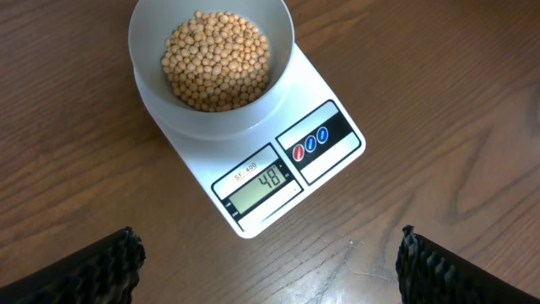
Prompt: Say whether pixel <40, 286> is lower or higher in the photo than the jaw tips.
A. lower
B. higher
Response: A. lower

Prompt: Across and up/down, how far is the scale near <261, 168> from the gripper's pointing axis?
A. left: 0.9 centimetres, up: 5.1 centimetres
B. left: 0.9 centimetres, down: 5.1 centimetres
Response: B. left: 0.9 centimetres, down: 5.1 centimetres

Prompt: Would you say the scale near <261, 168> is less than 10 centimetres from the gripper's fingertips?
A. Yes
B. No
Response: B. No

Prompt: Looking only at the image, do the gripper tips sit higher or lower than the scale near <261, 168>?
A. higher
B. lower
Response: B. lower

